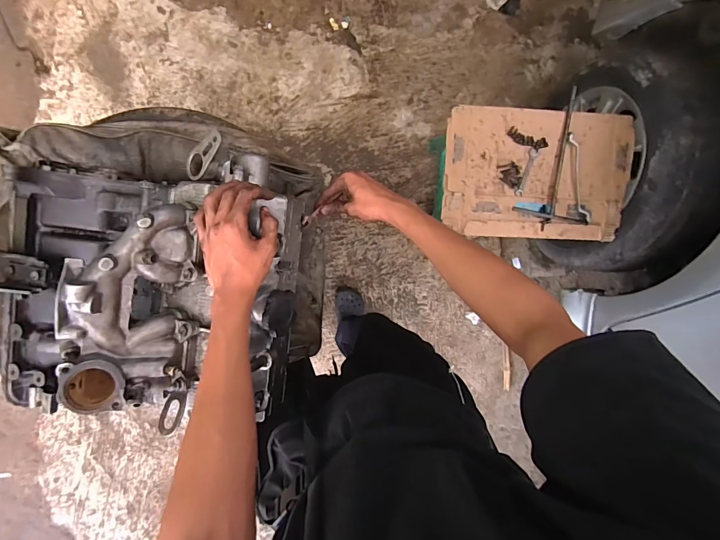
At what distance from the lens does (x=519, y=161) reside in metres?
0.833

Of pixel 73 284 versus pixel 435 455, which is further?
pixel 73 284

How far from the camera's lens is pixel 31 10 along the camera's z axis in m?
1.050

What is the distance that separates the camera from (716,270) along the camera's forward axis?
67.8cm

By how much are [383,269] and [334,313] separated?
0.756ft

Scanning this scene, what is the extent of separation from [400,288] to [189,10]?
111.8 cm

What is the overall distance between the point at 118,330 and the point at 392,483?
360 millimetres

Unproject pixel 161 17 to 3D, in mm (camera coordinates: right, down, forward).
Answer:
(-615, -780, 1098)

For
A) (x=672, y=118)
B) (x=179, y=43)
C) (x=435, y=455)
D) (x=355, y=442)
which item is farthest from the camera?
(x=179, y=43)

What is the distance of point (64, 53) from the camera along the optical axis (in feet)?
3.533

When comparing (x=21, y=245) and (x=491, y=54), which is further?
(x=491, y=54)

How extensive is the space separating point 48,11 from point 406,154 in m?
1.176

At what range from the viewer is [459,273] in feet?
1.488

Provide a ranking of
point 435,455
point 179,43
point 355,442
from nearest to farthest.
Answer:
point 435,455 → point 355,442 → point 179,43

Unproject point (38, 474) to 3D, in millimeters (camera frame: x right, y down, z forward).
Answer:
(-1073, 679, 1231)

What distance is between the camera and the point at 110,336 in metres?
0.439

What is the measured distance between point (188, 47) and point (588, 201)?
3.999ft

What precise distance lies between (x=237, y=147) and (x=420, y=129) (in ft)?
2.471

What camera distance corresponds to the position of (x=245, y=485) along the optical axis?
1.087 feet

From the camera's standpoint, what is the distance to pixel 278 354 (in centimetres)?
52.4

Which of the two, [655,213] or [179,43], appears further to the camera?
[179,43]

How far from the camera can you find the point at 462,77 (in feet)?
3.976

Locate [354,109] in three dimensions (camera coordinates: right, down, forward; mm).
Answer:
(-20, -540, 1229)
